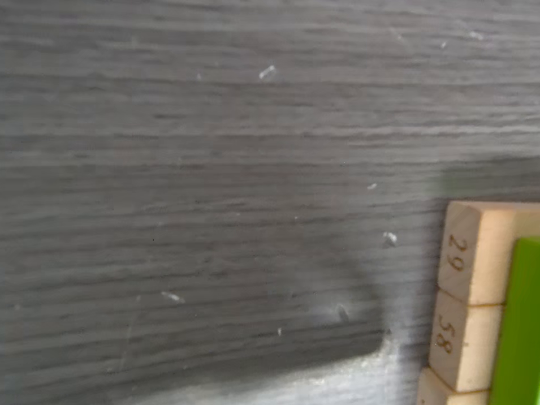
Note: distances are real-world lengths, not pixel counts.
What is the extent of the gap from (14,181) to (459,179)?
0.112 metres

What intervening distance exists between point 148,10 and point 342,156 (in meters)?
0.055

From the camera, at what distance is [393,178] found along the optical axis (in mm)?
103

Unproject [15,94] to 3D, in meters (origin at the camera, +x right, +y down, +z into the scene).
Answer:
(-0.053, -0.021, 0.084)

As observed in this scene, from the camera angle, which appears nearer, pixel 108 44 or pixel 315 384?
pixel 108 44

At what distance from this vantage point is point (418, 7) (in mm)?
98

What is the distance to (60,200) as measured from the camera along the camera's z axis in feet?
0.290

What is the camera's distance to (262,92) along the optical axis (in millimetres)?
93

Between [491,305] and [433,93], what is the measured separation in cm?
5.6

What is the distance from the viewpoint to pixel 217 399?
10.3 cm

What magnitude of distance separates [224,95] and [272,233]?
34 millimetres

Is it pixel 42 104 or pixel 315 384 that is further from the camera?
pixel 315 384

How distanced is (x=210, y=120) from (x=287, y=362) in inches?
2.55

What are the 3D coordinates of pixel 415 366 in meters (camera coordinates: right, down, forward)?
(0.046, 0.048, 0.114)

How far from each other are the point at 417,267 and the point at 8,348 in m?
0.108

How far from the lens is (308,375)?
107 millimetres

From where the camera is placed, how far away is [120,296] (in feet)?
0.308

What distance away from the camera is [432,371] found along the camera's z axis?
11.3 centimetres

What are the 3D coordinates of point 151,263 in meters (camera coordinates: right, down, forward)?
(-0.029, 0.014, 0.094)

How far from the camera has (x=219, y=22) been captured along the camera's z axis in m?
0.089
